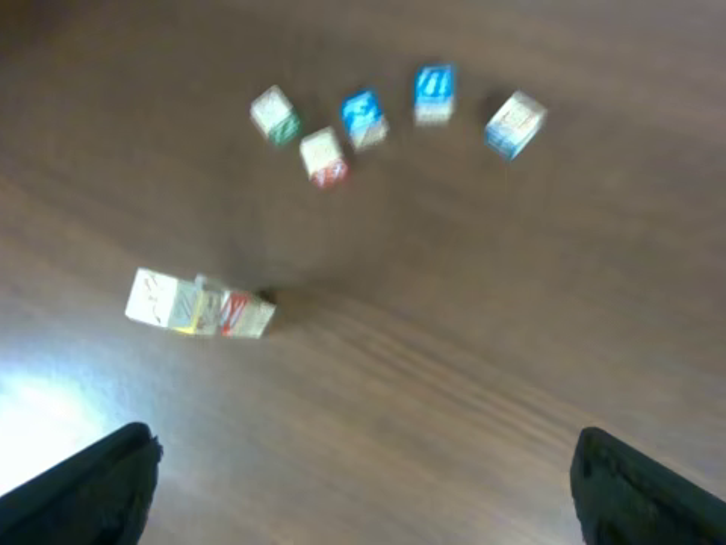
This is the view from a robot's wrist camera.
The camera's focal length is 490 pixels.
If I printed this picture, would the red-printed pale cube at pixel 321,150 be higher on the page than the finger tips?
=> Yes
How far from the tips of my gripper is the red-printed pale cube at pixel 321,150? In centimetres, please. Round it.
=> Around 36cm
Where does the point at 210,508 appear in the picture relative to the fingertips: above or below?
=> Below
